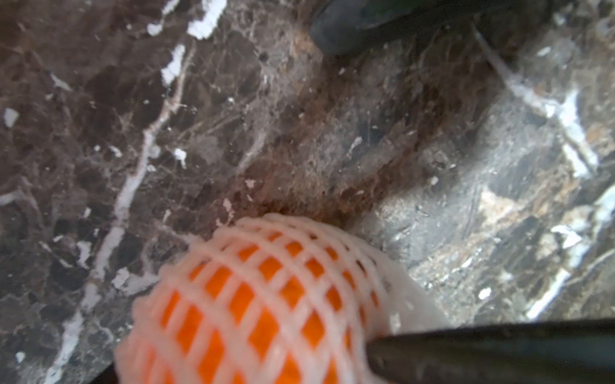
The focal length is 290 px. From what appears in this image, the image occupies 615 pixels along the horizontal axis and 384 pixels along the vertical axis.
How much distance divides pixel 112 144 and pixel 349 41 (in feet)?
0.294

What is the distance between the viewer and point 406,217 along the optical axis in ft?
0.380

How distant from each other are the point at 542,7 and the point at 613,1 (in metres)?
0.025

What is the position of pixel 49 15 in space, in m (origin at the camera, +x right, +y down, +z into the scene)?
(-0.086, -0.055, 0.093)

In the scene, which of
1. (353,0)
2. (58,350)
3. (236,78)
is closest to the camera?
(353,0)

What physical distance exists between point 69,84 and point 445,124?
135mm

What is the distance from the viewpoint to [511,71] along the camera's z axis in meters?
0.104

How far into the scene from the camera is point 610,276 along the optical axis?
0.126 m

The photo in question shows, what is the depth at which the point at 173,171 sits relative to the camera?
0.107m

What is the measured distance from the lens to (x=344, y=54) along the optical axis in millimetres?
97

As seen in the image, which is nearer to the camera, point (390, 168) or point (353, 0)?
point (353, 0)

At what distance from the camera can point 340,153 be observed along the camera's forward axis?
109 mm

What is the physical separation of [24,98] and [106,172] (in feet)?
0.115

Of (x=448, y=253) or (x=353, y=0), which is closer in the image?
(x=353, y=0)

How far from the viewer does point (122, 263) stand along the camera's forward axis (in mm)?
115

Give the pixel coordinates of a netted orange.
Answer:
(255,325)

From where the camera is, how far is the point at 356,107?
0.343 feet

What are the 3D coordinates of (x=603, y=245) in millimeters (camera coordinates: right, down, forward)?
(122, 20, 122)
